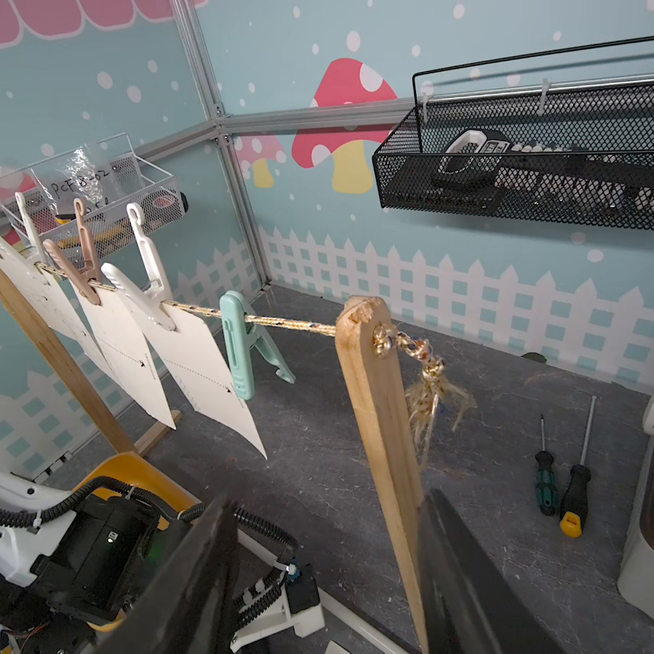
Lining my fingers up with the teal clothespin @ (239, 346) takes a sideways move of 5 cm to the left.
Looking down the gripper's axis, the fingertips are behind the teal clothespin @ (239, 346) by 11 cm.
